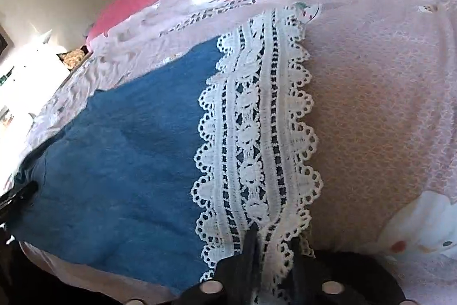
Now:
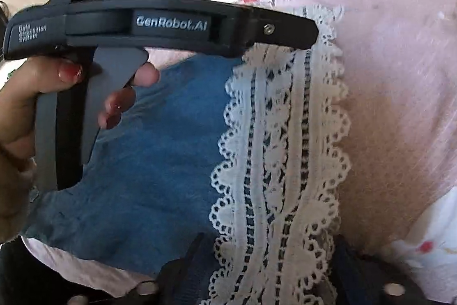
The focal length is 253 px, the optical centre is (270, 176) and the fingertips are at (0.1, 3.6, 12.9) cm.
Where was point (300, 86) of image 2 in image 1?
[267, 100]
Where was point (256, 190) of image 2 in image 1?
[235, 203]
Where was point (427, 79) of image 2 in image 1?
[401, 81]
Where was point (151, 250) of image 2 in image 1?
[141, 258]
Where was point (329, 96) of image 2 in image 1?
[294, 111]
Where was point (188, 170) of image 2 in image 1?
[169, 185]
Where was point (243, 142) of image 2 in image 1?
[217, 157]
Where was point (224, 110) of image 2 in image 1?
[198, 124]
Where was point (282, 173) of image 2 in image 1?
[261, 190]
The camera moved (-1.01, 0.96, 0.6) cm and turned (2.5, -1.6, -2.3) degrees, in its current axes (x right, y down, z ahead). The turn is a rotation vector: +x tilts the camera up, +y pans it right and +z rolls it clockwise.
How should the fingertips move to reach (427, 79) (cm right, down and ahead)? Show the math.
Match in image 1: (401, 81)
Lens distortion: too large to triangulate
Depth by eye: about 11.8 cm
Right of the camera: about 9.1 cm
Down from the camera: about -5.6 cm
Offset = (right, down, depth) - fingertips = (9.1, -5.6, 11.8) - (0.1, 3.6, 12.9) = (9.0, -9.2, -1.1) cm
If I closed now, would that point be between the fingertips? no
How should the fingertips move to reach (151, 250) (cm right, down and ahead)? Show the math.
Match in image 1: (141, 258)
Lens distortion: too large to triangulate
Depth by eye: about 14.6 cm
Right of the camera: about -7.8 cm
Down from the camera: about 4.8 cm
Offset = (right, down, depth) - fingertips = (-7.8, 4.8, 14.6) - (0.1, 3.6, 12.9) = (-7.9, 1.2, 1.7) cm
If I closed now, would that point be between the fingertips? no
